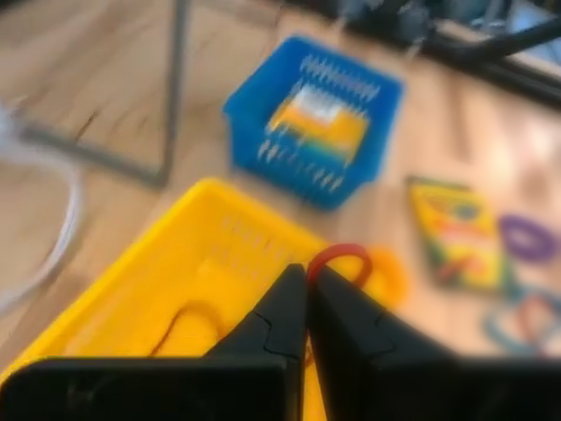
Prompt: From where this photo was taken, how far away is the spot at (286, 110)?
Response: I'd estimate 13.0 in.

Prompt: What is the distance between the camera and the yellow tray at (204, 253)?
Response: Around 9.3 in.

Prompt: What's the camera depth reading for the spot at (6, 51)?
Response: Close to 12.6 in.

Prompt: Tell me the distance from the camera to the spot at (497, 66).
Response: The spot at (497, 66) sits about 21.6 in away.

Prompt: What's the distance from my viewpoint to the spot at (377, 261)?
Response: The depth is 10.9 in.

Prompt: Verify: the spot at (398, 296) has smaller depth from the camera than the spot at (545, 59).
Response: Yes.

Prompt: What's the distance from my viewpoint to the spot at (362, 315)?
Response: Around 2.9 in.

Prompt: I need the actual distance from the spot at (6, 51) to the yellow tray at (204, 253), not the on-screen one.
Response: Straight line: 10.4 in.

